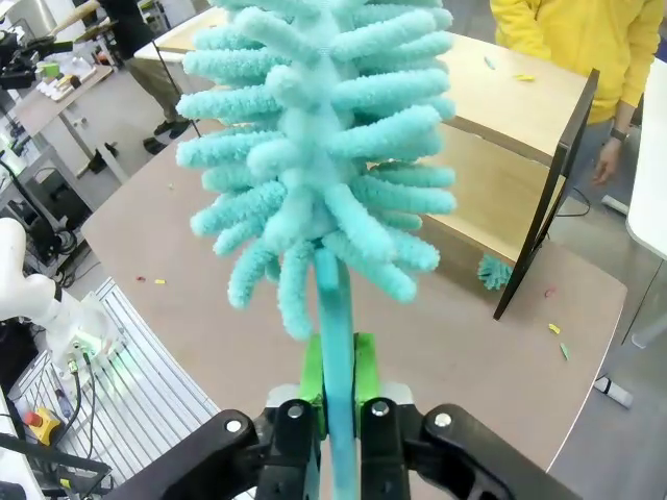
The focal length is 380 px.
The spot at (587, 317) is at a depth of 0.538 metres.
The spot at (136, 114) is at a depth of 2.949 metres.
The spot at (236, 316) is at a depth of 0.667 metres.
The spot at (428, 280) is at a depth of 0.637 metres.
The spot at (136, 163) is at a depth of 2.480 metres.
